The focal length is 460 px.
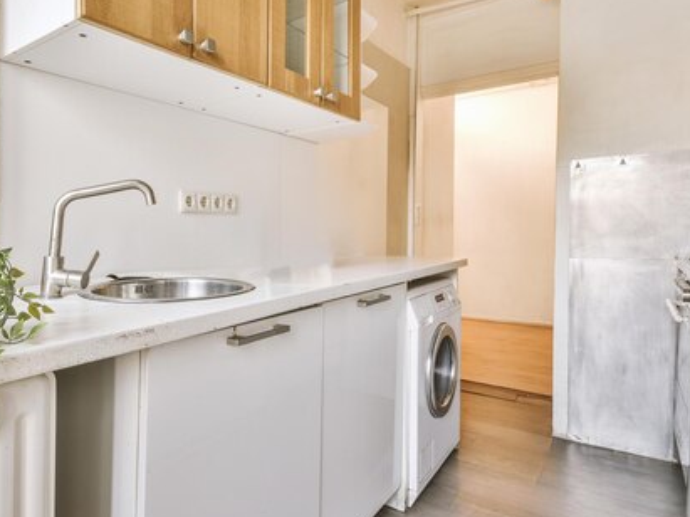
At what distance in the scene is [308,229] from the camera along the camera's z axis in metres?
2.38

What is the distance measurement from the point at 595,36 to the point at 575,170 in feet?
2.26

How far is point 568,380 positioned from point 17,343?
263 centimetres

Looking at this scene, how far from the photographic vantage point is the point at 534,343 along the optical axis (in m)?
4.72

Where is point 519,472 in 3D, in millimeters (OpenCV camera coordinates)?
(739, 931, 2238)

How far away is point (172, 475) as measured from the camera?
2.71 feet

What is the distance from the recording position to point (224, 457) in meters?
0.95

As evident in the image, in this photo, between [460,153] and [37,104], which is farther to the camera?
[460,153]

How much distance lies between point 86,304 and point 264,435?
0.49 metres

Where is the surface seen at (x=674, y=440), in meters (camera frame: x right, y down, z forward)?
(1.47, 0.82, 2.43)

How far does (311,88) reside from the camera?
5.45ft

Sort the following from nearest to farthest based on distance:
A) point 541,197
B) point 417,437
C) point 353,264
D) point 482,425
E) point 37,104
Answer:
point 37,104 → point 417,437 → point 353,264 → point 482,425 → point 541,197

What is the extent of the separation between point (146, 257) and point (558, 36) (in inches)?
109

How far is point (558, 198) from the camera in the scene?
8.77 ft

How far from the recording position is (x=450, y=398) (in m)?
2.19

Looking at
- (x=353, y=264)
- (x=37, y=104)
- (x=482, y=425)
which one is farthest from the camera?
(x=482, y=425)

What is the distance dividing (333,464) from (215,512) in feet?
1.61

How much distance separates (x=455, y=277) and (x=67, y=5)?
2.03 metres

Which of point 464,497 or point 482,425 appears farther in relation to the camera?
point 482,425

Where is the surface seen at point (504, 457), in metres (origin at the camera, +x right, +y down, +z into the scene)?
(0.72, 0.92, 2.36)

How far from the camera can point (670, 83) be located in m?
2.41

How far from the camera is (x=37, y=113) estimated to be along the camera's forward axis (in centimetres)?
114

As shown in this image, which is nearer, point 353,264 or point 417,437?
point 417,437
